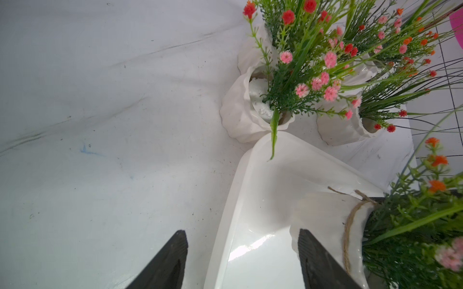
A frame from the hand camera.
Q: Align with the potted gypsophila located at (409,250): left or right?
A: right
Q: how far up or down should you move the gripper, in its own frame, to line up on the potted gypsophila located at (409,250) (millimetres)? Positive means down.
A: 31
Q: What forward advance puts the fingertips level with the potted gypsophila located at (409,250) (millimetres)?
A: 11
